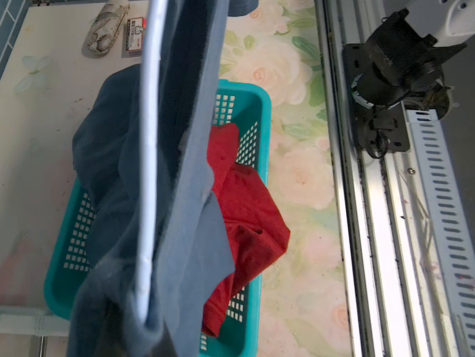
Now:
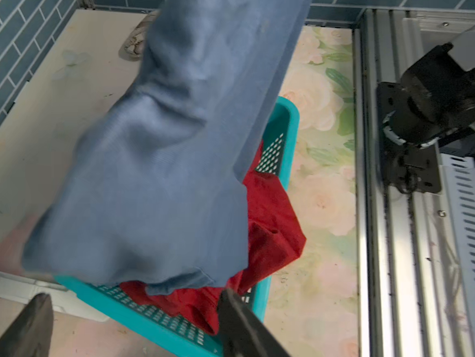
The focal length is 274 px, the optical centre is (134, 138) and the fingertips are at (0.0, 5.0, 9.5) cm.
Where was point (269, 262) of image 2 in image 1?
[258, 261]
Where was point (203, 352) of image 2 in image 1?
out of view
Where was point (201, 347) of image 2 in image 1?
[204, 354]
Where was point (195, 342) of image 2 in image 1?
[199, 351]
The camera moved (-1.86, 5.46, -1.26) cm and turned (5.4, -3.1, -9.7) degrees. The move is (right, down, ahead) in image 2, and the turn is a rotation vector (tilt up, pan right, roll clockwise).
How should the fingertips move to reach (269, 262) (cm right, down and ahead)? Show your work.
Same point in image 1: (258, 261)
Lens distortion: small
With the camera's turn undone = (258, 261) rotated by (-5.4, 3.1, 9.7) degrees = (257, 320)
Parallax in y = 320 - 262 = 58 px
Pixels from centre = 320 - 138 = 182 px
Depth = (focal length * move down - pixels from centre * move ahead) / parallax = (274 * 5.46 - 182 * (-1.26)) / 58 = (1496.04 - (-229.32)) / 58 = 1725.36 / 58 = 29.7 cm
Right of the camera ~ 14.8 cm
Down from the camera ~ 12.5 cm
From the fingertips = (right, down, depth) - fingertips = (14.8, 12.5, 29.7) - (0.0, 5.0, 9.5) = (14.8, 7.5, 20.2) cm
Would closing now pinch that exact spot? no
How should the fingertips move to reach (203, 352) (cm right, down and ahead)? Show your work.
Same point in image 1: out of view, so can't triangulate
Depth by eye ~ 27.6 cm
Right of the camera ~ 7.0 cm
Down from the camera ~ 20.1 cm
From the fingertips = (right, down, depth) - fingertips = (7.0, 20.1, 27.6) - (0.0, 5.0, 9.5) = (7.0, 15.1, 18.1) cm
Would closing now pinch that exact spot? no
